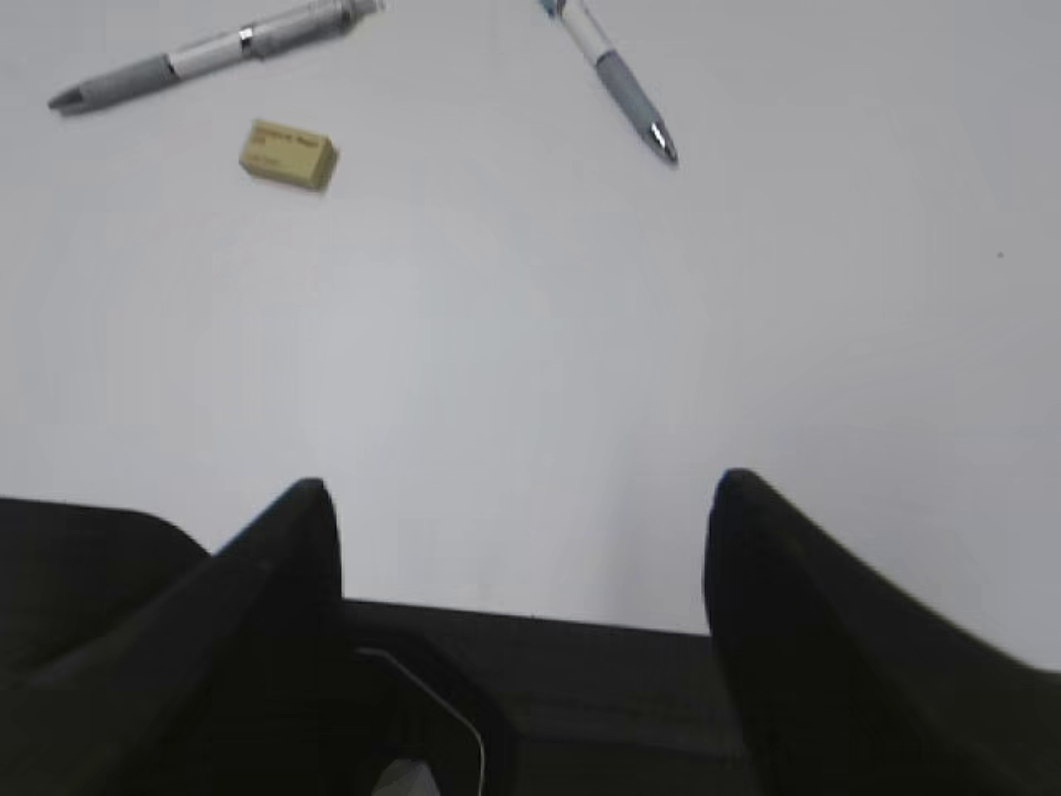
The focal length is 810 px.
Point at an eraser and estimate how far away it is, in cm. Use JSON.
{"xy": [282, 153], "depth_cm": 33.4}
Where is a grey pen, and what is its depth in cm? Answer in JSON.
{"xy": [189, 67], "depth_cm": 35.1}
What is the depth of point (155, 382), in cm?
32.0
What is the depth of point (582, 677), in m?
1.039
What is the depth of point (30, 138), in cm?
34.9
